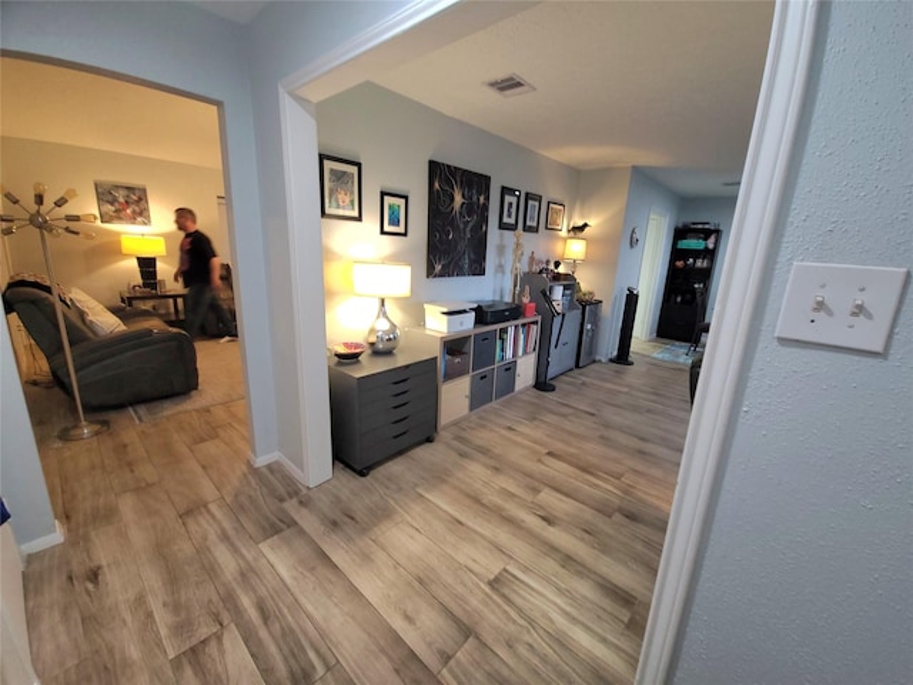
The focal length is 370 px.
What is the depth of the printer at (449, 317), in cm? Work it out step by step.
Edges: (424, 318), (475, 316)
Real span ≈ 37.4 cm
Span in the image = √((475 − 424)² + (318 − 316)²) = 51 px
Depth = focal length × real span / span in the image = 370 × 37.4 / 51 = 271.3 cm
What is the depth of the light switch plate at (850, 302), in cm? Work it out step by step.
Edges: (784, 294), (897, 312)
Real span ≈ 16.3 cm
Span in the image = √((897 − 784)² + (312 − 294)²) = 114 px
Depth = focal length × real span / span in the image = 370 × 16.3 / 114 = 52.9 cm
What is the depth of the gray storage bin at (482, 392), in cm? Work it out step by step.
Edges: (493, 368), (470, 410)
Real span ≈ 39.3 cm
Span in the image = √((493 − 470)² + (410 − 368)²) = 48 px
Depth = focal length × real span / span in the image = 370 × 39.3 / 48 = 302.9 cm
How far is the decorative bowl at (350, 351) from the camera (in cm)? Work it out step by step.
Edges: (332, 349), (365, 349)
Real span ≈ 20.2 cm
Span in the image = 365 − 332 = 33 px
Depth = focal length × real span / span in the image = 370 × 20.2 / 33 = 226.5 cm
